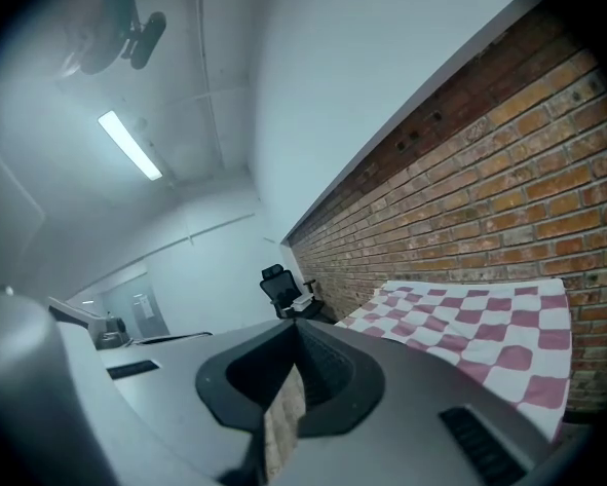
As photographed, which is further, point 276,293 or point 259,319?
point 259,319

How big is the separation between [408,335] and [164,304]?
3253mm

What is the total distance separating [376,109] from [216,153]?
8.618 ft

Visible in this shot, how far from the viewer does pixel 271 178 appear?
5.673 feet

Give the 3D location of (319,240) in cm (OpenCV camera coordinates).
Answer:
(16.4, -2.1, 154.5)

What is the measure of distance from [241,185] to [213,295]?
202.6cm

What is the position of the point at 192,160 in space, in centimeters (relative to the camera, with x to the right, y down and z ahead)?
(-179.4, -134.6, 203.3)

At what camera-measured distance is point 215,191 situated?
255.4 cm

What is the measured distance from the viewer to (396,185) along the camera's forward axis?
0.630 meters

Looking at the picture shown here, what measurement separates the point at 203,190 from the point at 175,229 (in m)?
0.878

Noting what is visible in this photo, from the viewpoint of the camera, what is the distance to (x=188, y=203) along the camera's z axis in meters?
2.389

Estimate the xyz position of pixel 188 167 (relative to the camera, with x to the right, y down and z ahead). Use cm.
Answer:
(-194.2, -128.3, 212.6)

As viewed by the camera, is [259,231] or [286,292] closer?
[286,292]

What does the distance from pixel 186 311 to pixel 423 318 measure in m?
3.059

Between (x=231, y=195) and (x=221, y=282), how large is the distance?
1.542m

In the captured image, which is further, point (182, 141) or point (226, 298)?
point (226, 298)

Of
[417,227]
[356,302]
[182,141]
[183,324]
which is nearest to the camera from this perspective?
[417,227]

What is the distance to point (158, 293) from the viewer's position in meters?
2.018

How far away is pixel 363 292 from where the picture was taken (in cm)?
117.2

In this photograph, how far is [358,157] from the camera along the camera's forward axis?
2.124 ft

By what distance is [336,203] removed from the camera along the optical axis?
1092mm

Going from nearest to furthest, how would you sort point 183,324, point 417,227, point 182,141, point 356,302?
point 417,227 → point 356,302 → point 182,141 → point 183,324

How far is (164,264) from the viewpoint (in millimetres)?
2125
